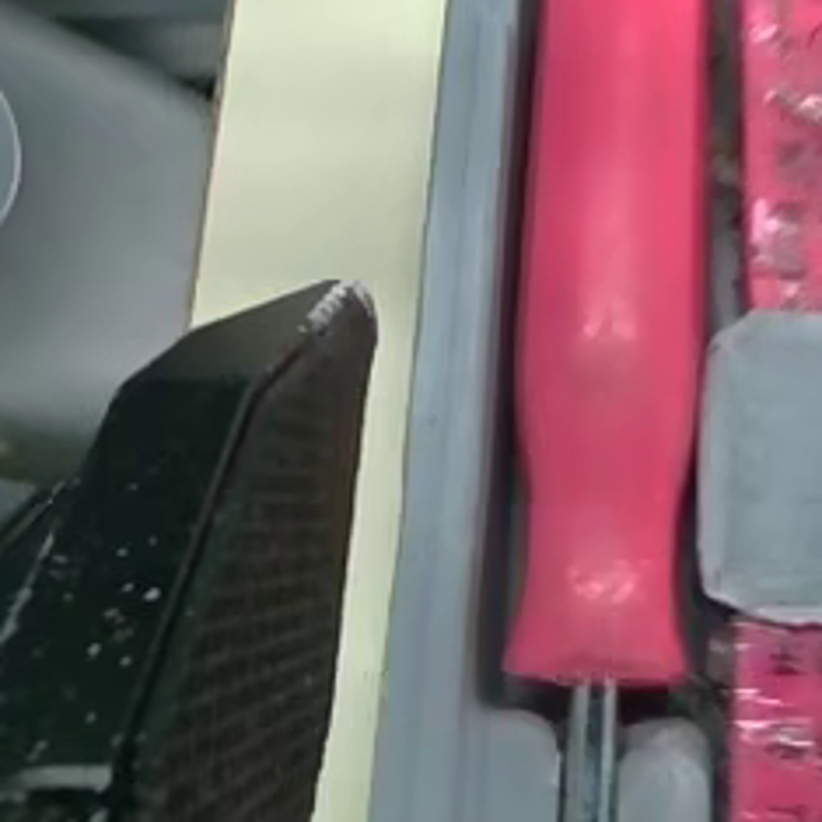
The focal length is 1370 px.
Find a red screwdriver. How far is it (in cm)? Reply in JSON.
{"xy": [603, 438], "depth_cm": 13.9}
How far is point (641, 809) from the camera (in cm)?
13.2
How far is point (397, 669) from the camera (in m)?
0.135
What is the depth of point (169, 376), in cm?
7.7
